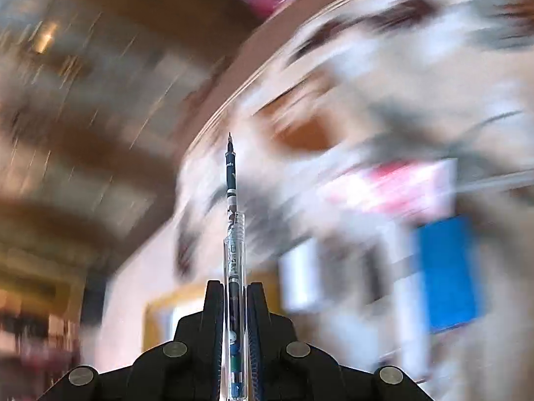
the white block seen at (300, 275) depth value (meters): 0.21
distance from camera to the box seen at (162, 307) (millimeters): 404
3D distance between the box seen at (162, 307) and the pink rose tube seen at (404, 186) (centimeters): 34
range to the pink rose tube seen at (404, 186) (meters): 0.18
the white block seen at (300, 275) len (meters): 0.05
